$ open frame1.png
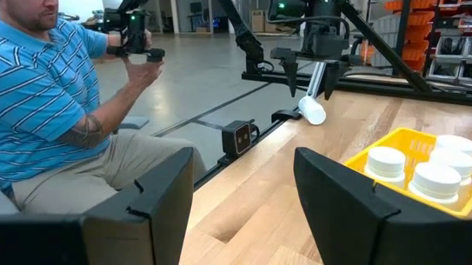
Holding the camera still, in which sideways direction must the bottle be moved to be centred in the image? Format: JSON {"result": "left"}
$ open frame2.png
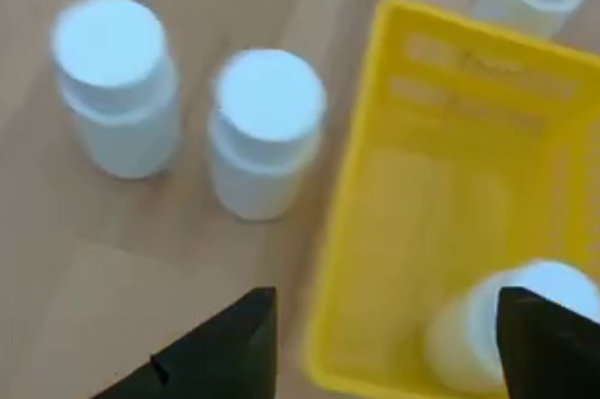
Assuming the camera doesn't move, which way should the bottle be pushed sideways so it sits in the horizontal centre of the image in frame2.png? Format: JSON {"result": "right"}
